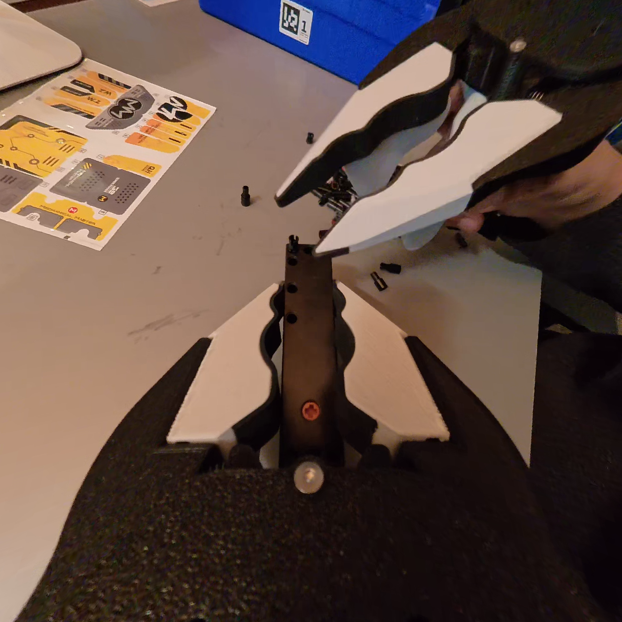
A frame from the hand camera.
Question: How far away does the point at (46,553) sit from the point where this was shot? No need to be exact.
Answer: 0.11 m.

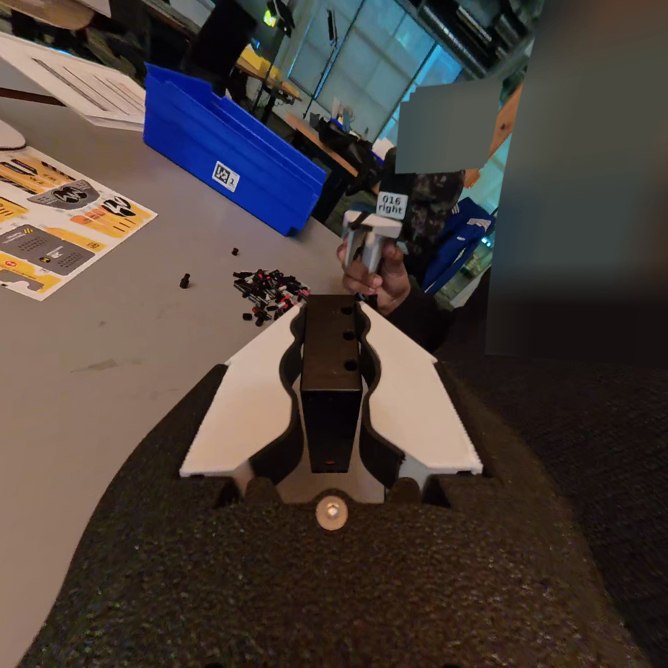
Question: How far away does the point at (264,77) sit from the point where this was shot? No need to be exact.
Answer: 3.22 m.

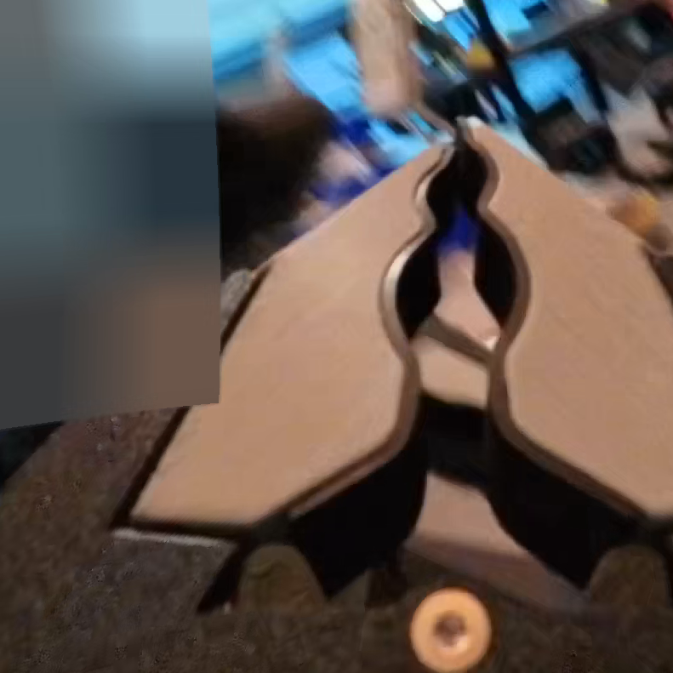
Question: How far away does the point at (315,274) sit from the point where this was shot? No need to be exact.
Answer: 0.10 m.

